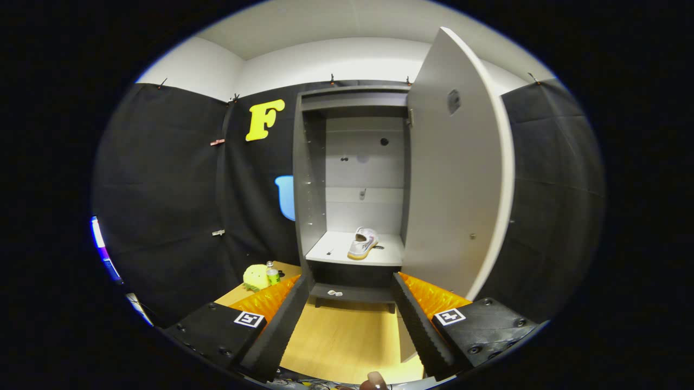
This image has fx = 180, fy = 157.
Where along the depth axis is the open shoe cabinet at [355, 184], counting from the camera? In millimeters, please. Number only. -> 774
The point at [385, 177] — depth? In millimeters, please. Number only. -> 747
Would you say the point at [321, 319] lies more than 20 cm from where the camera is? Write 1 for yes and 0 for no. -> 1
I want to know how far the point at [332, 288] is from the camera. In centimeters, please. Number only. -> 60.5
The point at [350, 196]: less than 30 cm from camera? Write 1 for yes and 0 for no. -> 0
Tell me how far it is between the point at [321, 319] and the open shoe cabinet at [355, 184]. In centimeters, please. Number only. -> 66.8
